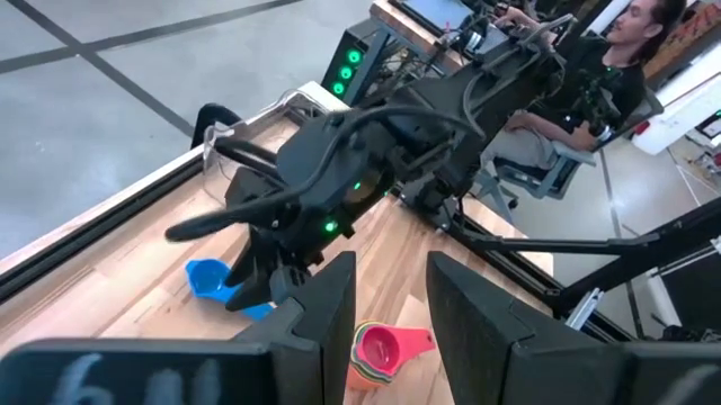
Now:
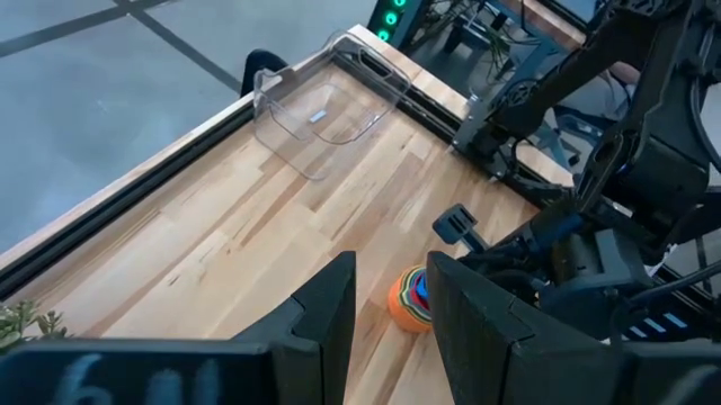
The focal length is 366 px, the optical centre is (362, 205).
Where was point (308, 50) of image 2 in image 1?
[262, 102]
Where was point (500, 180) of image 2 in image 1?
[446, 232]
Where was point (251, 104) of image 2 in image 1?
[201, 156]
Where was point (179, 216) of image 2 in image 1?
[116, 273]
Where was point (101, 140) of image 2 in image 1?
[34, 183]
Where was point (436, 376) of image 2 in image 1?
out of view
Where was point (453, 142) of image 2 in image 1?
[401, 196]
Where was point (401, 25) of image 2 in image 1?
[355, 79]
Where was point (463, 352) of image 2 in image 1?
on the gripper
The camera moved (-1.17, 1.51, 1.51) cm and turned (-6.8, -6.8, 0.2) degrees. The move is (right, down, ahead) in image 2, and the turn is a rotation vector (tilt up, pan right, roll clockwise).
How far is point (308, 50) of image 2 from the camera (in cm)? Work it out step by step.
Match in image 1: (262, 102)
Lens distortion: small
With the camera's turn undone = (262, 102) rotated by (6.8, 6.8, -0.2) degrees = (304, 57)
Disparity in y = 57 − 50 = 7 px, too small to triangulate
Depth ≈ 213.3 cm
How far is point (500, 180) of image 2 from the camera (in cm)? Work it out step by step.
Match in image 1: (446, 232)
Lens distortion: small
With the camera's turn undone = (446, 232) rotated by (6.8, 6.8, -0.2) degrees = (493, 188)
Disparity in y = 188 − 180 = 8 px, too small to triangulate
Depth ≈ 76.1 cm
